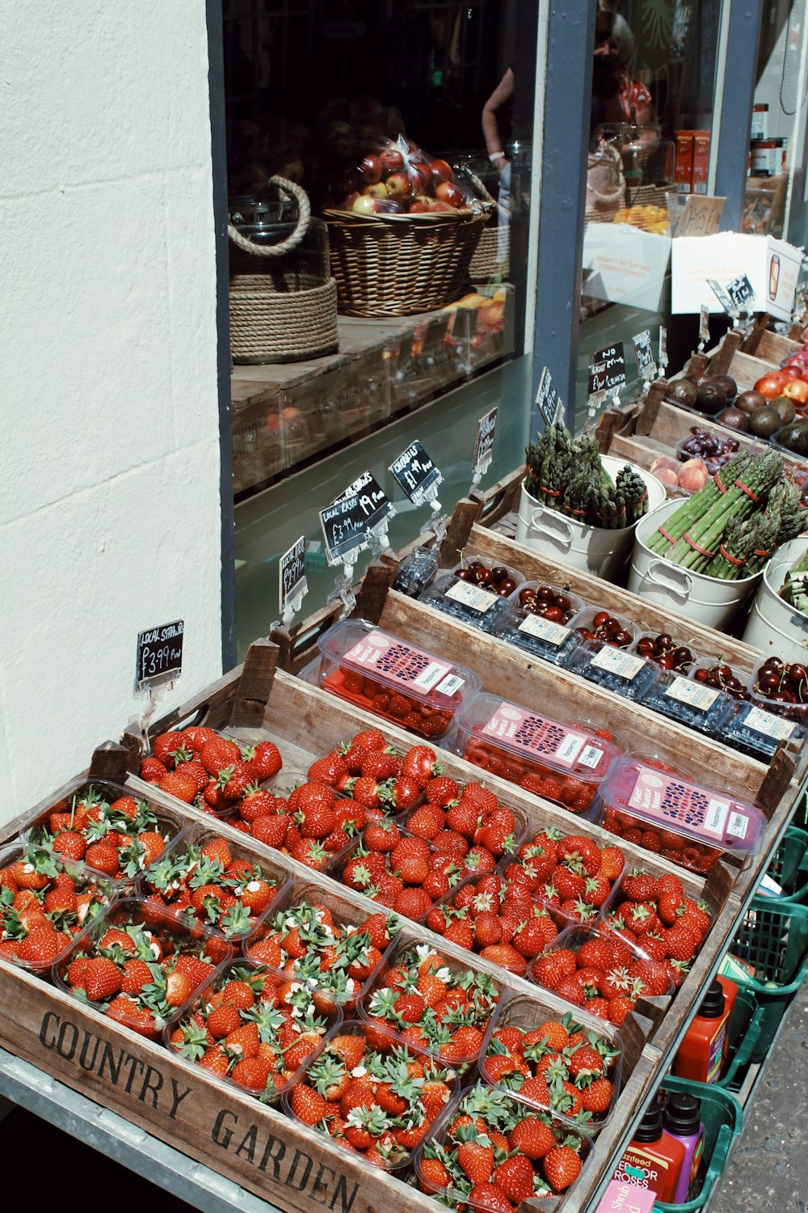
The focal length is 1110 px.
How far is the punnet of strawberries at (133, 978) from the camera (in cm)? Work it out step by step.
Edge pixels: (185, 914), (98, 1011)
Physical span ≈ 22.0 cm
Span in pixels = √((185 − 98)² + (1011 − 914)²) = 130 px
Depth = focal length × physical span ÷ span in pixels = 1110 × 22.0 ÷ 130 = 187.8 cm
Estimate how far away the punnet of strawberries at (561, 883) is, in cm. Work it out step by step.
Edge pixels: (507, 866), (611, 892)
Physical span ≈ 21.9 cm
Span in pixels = √((611 − 507)² + (892 − 866)²) = 107 px
Depth = focal length × physical span ÷ span in pixels = 1110 × 21.9 ÷ 107 = 227.2 cm
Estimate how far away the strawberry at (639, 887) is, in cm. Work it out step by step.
Edge pixels: (620, 887), (659, 887)
Physical span ≈ 8.0 cm
Span in pixels = 659 − 620 = 39 px
Depth = focal length × physical span ÷ span in pixels = 1110 × 8.0 ÷ 39 = 227.7 cm
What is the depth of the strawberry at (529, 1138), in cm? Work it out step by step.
Edge pixels: (517, 1124), (547, 1154)
Physical span ≈ 6.6 cm
Span in pixels = √((547 − 517)² + (1154 − 1124)²) = 42 px
Depth = focal length × physical span ÷ span in pixels = 1110 × 6.6 ÷ 42 = 174.4 cm
